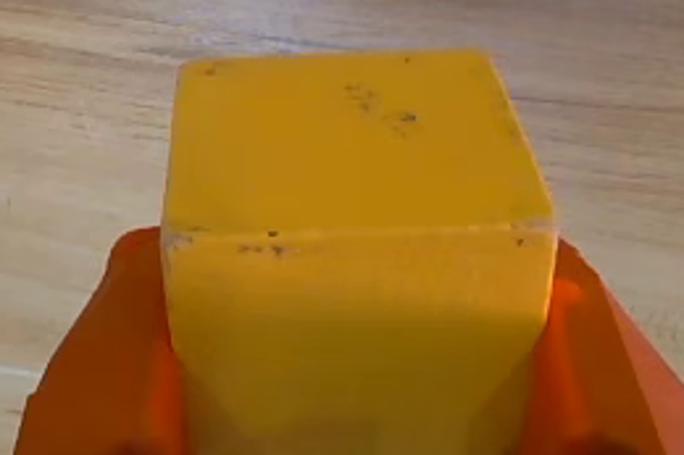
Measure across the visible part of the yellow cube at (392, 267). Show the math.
Physical size ≈ 4.2 cm
Endpoints: (167, 278), (553, 260)
Size in pixels = √((553 - 167)² + (278 - 260)²) = 386 px
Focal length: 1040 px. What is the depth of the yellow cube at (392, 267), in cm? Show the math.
Depth = focal length × physical size / size in pixels = 1040 × 4.2 / 386 = 11.3 cm
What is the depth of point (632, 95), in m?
0.226
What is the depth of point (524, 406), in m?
0.125
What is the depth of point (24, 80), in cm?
23.9
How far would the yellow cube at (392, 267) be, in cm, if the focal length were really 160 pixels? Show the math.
Depth = focal length × physical size / size in pixels = 160 × 4.2 / 386 = 1.7 cm
